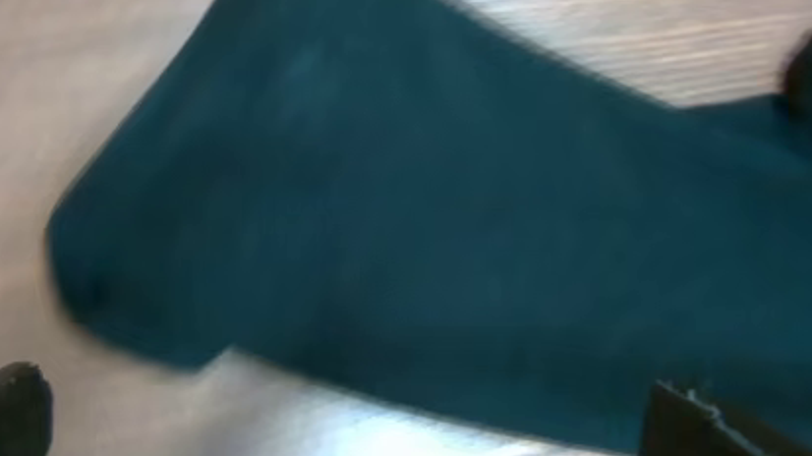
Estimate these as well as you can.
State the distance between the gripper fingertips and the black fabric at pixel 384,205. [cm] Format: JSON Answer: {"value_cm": 18.8}
